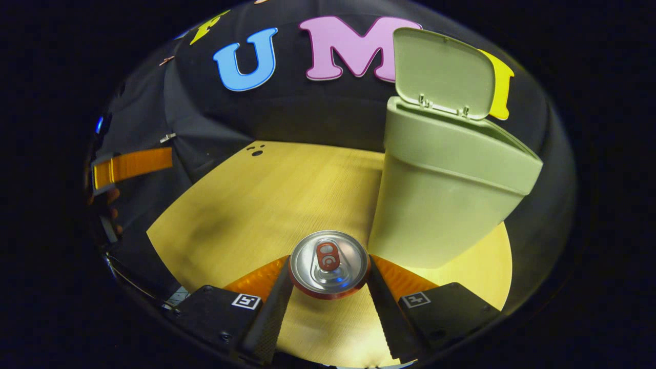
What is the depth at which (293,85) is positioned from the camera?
438 millimetres

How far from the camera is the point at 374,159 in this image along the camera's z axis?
1.917 ft

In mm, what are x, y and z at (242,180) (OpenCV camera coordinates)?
(-307, -41, 540)

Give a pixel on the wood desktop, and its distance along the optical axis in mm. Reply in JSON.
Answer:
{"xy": [267, 195], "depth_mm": 466}

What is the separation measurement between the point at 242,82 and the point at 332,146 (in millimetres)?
497

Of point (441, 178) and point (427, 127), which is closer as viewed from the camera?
point (427, 127)

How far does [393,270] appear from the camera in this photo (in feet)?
0.353

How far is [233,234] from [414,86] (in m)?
0.539

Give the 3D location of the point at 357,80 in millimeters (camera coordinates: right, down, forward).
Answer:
(89, -360, 371)

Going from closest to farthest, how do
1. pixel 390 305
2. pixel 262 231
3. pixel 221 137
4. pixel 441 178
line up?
pixel 390 305 → pixel 441 178 → pixel 262 231 → pixel 221 137

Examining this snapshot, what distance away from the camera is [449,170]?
0.375ft

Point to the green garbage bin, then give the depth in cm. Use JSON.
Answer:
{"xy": [435, 205], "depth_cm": 14.9}

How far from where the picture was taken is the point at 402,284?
0.085 m

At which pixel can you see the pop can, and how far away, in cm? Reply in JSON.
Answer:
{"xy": [328, 262], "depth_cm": 11.5}

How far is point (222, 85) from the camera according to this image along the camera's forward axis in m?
0.440

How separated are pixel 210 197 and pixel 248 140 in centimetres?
46.2

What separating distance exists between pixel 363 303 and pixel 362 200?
285 mm

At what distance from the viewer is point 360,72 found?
0.343 m

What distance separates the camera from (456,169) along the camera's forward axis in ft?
0.360

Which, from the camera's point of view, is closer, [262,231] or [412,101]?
[412,101]
